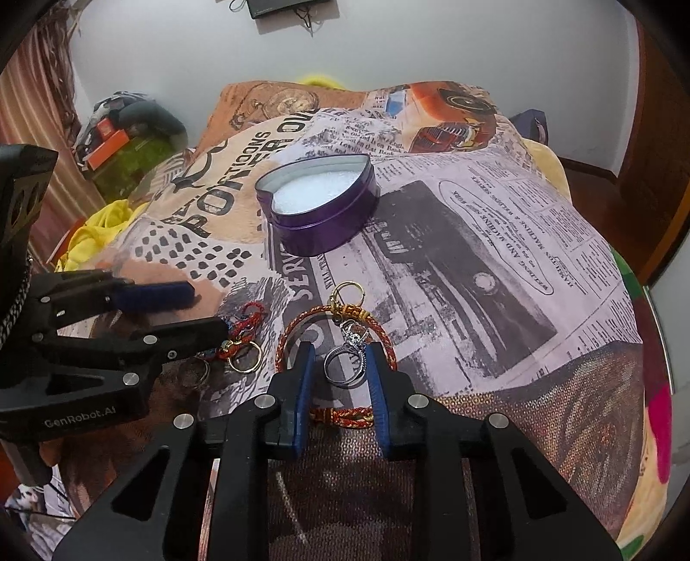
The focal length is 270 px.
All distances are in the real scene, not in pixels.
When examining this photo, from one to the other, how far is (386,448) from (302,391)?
1.30 inches

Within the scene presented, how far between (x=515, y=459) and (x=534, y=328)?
0.270ft

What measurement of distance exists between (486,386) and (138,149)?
1.779 metres

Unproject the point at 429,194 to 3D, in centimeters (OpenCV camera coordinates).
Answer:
(7.5, -7.3, 19.8)

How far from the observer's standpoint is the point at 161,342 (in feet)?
0.328

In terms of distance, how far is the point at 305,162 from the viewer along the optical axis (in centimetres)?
22.2

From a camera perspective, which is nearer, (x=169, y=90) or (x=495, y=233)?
(x=495, y=233)

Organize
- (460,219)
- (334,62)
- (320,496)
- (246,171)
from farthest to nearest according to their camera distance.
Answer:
(334,62) → (246,171) → (460,219) → (320,496)

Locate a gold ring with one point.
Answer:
(245,357)

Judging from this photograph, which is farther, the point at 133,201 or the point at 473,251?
the point at 133,201

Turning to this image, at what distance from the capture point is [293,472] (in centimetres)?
8.9

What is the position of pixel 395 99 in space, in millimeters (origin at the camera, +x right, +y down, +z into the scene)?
(151, -472, 547)

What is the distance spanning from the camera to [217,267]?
190 mm

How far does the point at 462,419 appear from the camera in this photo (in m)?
0.066

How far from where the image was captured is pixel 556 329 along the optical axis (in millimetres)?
102

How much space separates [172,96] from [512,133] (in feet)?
5.697

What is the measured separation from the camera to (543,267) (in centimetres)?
13.3

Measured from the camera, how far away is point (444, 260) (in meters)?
0.151
